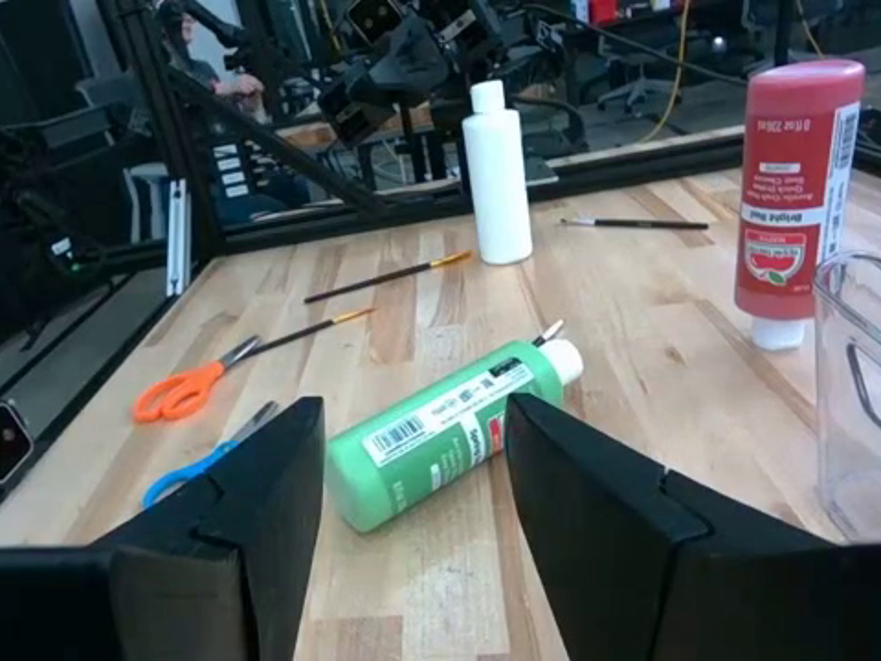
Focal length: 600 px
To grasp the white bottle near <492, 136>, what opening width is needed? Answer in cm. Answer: 4.9 cm
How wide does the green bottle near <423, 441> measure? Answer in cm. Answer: 4.6 cm
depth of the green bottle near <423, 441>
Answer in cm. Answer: 29.8 cm
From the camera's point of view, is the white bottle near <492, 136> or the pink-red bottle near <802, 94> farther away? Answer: the white bottle
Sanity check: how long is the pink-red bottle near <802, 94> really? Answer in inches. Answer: 6.6 in
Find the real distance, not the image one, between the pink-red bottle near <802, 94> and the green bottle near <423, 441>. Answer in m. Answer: 0.253 m
